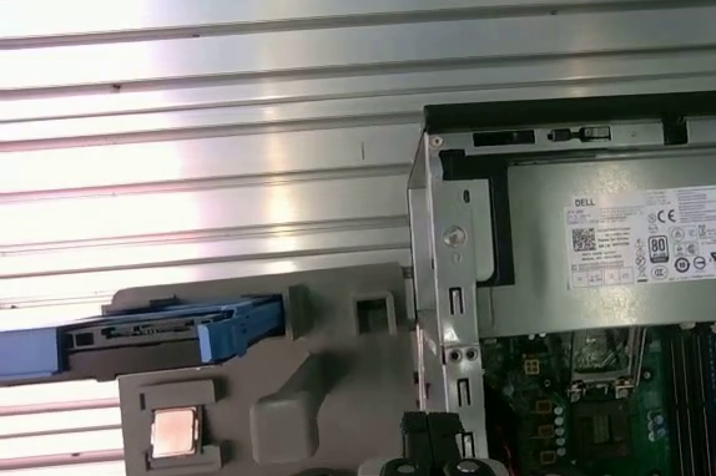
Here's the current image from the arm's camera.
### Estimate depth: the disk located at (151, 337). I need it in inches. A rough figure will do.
9 in

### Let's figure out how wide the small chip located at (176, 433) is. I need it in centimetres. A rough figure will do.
3 cm

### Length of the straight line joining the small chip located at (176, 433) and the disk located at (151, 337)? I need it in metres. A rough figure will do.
0.17 m

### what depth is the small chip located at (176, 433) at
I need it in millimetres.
353 mm

